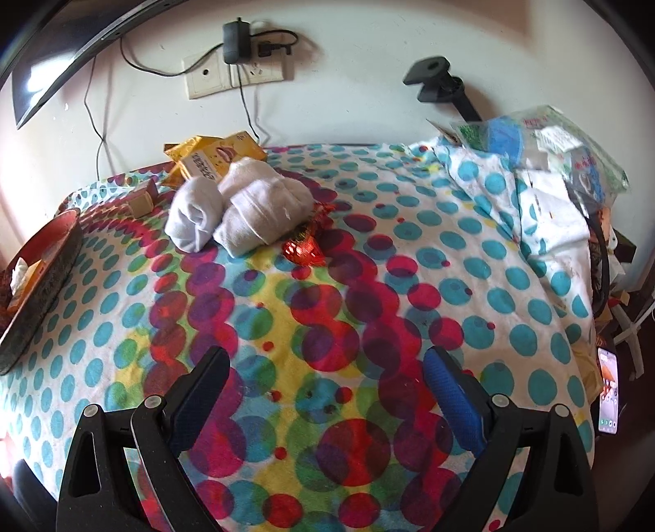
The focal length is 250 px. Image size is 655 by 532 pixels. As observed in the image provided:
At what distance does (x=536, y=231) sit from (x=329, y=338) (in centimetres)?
22.6

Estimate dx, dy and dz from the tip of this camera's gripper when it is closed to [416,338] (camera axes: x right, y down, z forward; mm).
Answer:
(51, -2, 7)

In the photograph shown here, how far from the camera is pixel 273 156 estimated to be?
34.5 centimetres

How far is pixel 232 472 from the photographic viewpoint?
0.088m

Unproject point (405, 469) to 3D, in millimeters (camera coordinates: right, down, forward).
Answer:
(36, 88, 87)

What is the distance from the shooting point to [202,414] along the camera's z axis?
0.074 m

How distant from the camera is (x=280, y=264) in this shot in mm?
182

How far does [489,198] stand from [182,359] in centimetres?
30.1

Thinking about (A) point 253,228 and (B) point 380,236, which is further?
(B) point 380,236

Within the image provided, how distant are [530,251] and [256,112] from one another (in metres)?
0.436

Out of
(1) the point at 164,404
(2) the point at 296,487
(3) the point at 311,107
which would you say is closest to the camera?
(1) the point at 164,404

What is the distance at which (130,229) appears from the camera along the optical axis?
0.786 feet

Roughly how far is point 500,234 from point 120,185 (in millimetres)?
587

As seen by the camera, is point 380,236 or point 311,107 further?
point 311,107

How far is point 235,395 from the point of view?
4.59 inches

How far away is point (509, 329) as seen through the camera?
5.21 inches

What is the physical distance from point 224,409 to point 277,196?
5.18 inches

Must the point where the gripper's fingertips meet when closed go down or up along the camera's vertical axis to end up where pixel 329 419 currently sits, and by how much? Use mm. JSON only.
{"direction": "down", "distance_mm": 31}

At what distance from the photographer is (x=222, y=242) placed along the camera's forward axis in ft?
0.573

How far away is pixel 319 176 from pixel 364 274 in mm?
166

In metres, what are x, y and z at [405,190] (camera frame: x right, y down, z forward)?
(0.086, -0.094, 0.253)

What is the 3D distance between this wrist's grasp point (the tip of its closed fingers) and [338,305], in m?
0.033

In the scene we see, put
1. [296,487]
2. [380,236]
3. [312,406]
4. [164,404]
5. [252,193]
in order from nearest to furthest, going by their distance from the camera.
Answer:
1. [164,404]
2. [296,487]
3. [312,406]
4. [252,193]
5. [380,236]

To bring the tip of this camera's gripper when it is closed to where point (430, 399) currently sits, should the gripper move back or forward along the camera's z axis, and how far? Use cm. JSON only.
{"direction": "back", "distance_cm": 1.9}

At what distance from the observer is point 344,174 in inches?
11.21

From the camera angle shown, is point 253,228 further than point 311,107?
No

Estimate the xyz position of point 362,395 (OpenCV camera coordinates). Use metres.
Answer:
(0.018, 0.058, 0.116)
